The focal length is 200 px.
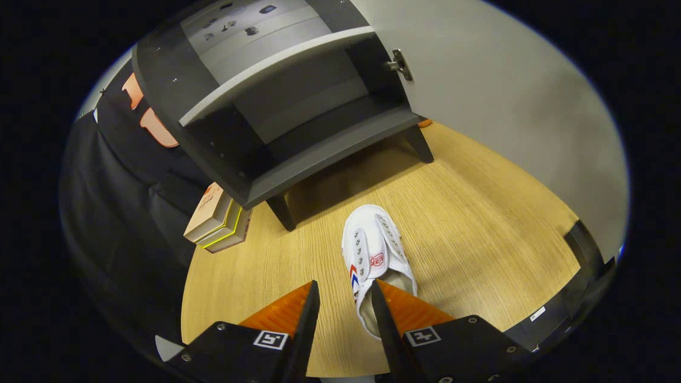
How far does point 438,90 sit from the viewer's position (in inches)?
7.45

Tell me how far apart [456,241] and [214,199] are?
0.580m

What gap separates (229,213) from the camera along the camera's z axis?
1.512 feet

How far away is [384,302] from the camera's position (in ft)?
0.336

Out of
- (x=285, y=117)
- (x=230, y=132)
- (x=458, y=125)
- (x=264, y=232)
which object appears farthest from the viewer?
(x=285, y=117)

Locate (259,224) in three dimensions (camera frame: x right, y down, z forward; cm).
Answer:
(-20.8, 9.5, 46.9)

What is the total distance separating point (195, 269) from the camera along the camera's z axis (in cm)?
47.0

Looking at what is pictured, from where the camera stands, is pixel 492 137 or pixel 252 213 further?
pixel 252 213

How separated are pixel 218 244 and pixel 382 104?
58.9 cm

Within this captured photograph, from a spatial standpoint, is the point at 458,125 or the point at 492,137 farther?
the point at 458,125

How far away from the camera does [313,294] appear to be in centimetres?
12.0

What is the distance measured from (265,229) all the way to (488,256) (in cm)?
45.2

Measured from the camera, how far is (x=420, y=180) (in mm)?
343

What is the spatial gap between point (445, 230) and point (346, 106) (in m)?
0.416

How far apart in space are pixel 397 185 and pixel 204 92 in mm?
492

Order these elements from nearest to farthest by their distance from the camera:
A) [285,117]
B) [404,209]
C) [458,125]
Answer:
[458,125], [404,209], [285,117]

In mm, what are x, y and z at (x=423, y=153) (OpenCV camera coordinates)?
(161, -87, 353)

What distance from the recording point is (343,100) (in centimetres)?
51.8

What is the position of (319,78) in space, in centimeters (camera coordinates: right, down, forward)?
(-6.1, -36.4, 46.6)

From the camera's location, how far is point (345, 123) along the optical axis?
38.6 centimetres

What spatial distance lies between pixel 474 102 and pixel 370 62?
0.945 feet

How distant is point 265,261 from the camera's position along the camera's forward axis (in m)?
0.366

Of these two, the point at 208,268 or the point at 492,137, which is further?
the point at 208,268
